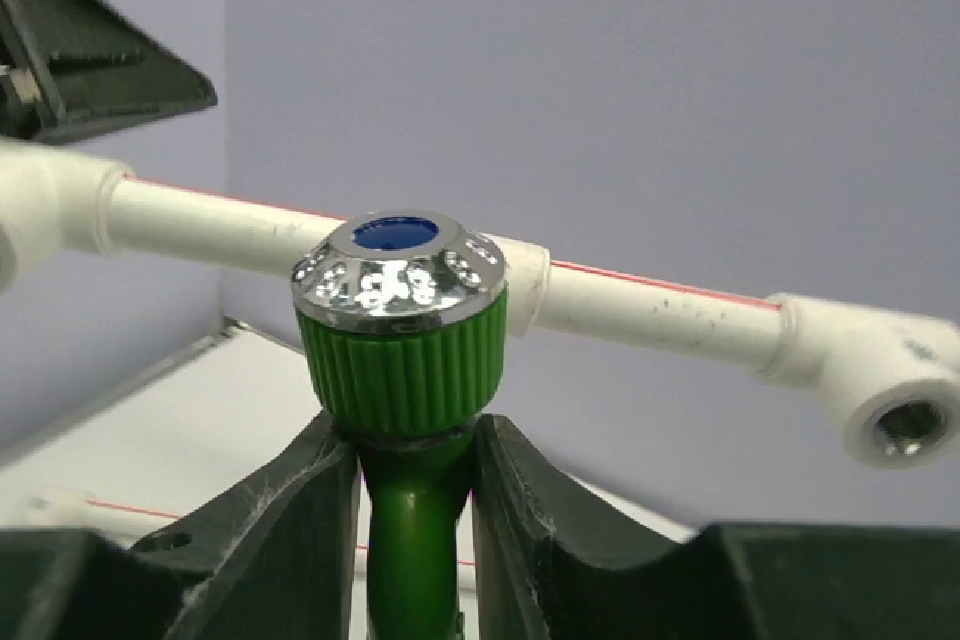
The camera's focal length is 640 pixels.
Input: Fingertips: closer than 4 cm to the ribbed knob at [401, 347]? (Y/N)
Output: N
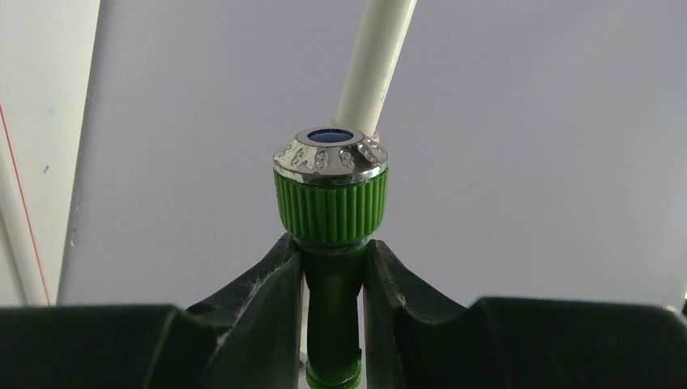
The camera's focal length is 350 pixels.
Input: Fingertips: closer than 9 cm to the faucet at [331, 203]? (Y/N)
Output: Y
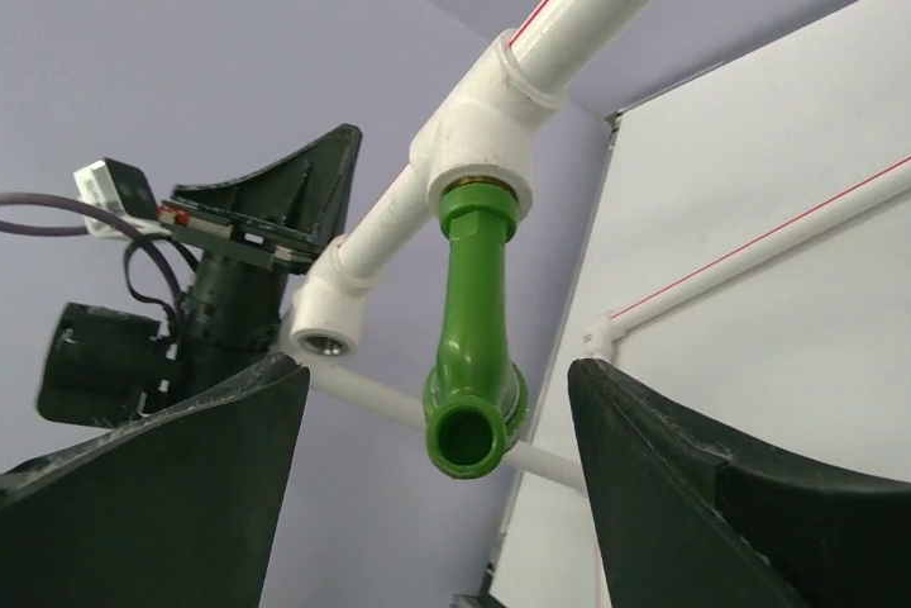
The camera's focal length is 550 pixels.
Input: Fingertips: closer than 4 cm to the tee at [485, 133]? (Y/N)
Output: N
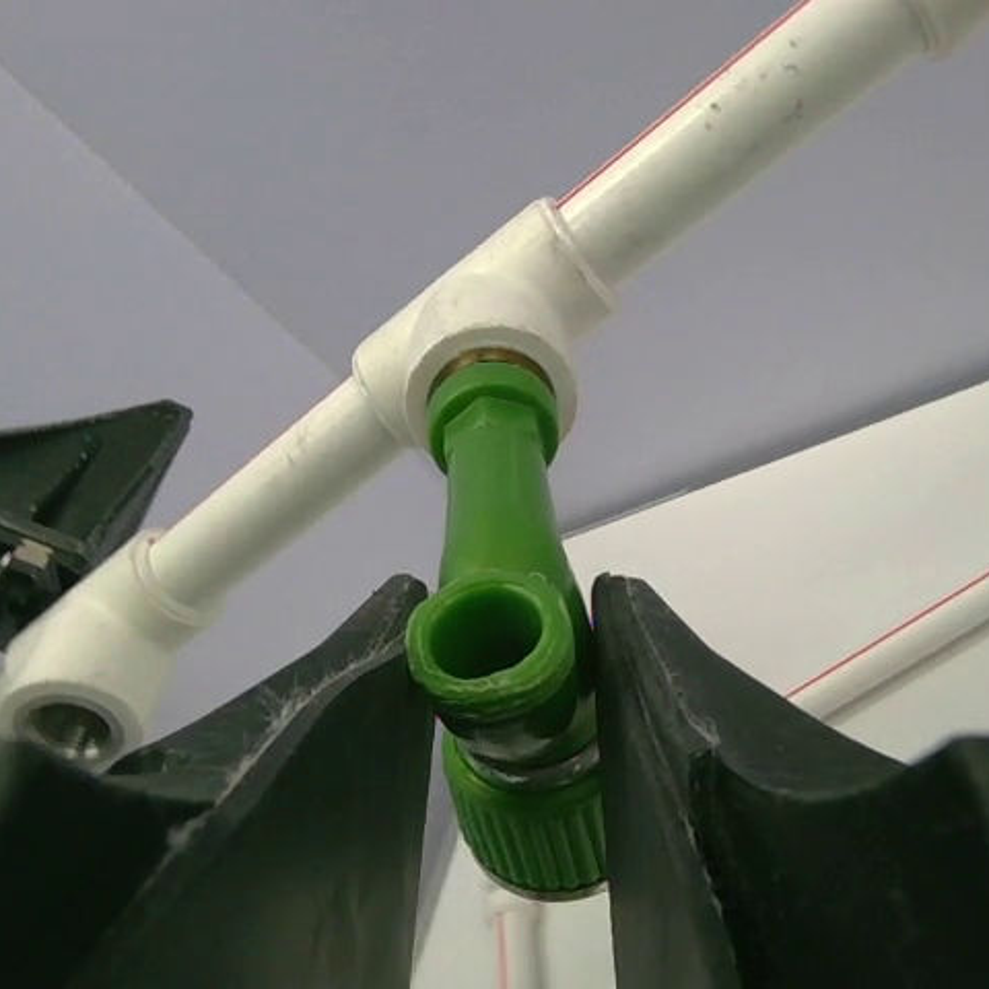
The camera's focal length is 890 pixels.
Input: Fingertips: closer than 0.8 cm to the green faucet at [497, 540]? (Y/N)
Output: N
